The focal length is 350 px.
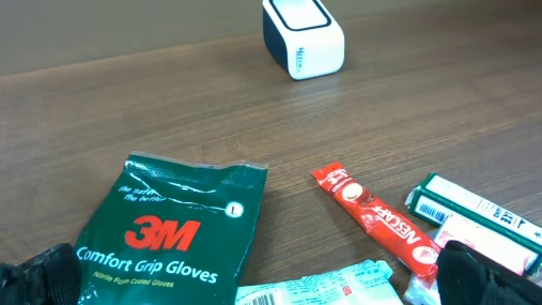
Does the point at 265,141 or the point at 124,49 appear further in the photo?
the point at 124,49

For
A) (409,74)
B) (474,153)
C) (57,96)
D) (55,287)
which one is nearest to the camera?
(55,287)

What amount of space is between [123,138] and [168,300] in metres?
0.227

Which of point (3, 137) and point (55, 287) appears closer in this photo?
point (55, 287)

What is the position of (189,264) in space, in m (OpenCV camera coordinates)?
(-0.056, 0.077, 0.240)

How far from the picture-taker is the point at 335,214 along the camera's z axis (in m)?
0.305

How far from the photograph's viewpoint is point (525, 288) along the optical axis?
71 mm

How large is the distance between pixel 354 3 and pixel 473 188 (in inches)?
18.31

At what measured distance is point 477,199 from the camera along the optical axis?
27.9cm

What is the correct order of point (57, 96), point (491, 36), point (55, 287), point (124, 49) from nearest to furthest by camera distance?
point (55, 287) < point (57, 96) < point (124, 49) < point (491, 36)

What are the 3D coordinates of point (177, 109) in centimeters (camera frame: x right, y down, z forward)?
(-11.7, -5.4, 43.3)

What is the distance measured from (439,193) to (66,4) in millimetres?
536

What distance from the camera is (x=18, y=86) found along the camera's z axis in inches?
18.89

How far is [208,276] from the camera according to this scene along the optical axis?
232 mm

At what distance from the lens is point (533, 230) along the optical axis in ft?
0.850

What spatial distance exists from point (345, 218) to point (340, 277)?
8.1 cm

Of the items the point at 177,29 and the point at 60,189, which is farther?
the point at 177,29

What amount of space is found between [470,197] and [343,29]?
43.6 centimetres

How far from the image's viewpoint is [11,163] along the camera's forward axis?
357mm

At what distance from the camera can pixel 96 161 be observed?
1.176ft

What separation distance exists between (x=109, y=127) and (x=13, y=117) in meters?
0.135

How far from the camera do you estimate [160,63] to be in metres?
0.529

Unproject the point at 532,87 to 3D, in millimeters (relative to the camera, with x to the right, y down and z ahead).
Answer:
(354, -89, 472)
